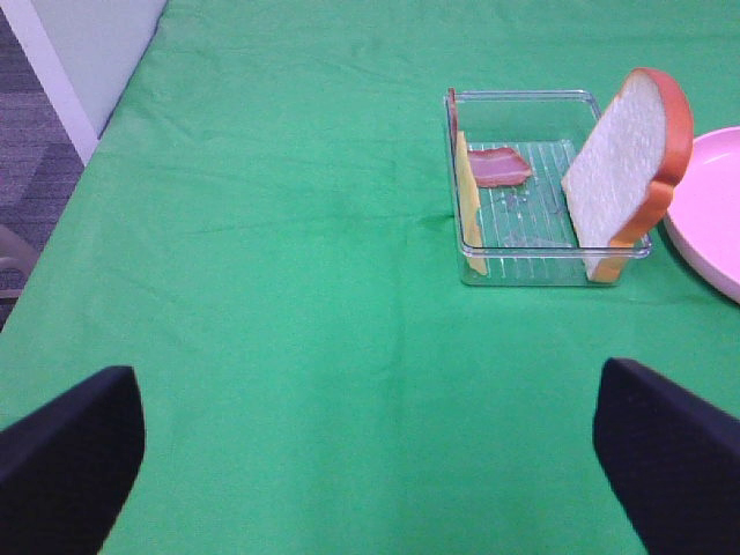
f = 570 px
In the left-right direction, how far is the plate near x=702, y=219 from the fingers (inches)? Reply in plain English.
The left/right gap between the gripper fingers and the plate near x=702, y=219 measures 10.9 in to the right.
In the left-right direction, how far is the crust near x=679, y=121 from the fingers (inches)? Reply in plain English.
The left/right gap between the gripper fingers and the crust near x=679, y=121 measures 7.8 in to the right.
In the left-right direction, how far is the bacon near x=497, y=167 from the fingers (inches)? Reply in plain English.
The left/right gap between the gripper fingers and the bacon near x=497, y=167 measures 4.9 in to the right.
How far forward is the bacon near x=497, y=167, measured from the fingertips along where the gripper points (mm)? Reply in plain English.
In the pointing direction, the distance still to close between the jaws and the bacon near x=497, y=167 is 408 mm.
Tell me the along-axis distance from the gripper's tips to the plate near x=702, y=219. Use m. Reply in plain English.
Only counting the approach direction, the plate near x=702, y=219 is forward of the fingertip plane by 0.343 m.
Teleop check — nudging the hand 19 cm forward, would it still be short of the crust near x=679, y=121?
yes
